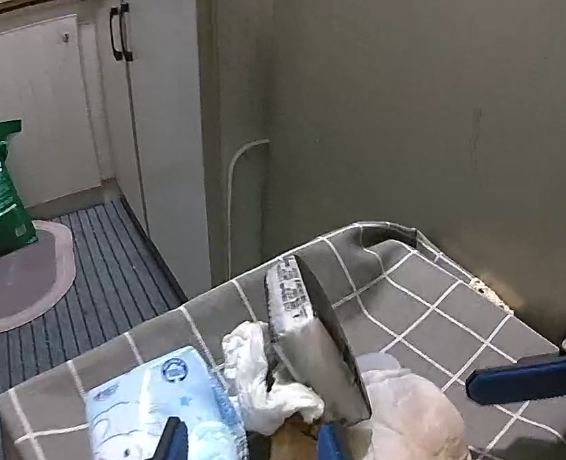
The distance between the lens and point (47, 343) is 791 mm.
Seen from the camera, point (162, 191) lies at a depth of 807 mm.
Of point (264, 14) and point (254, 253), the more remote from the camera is point (254, 253).
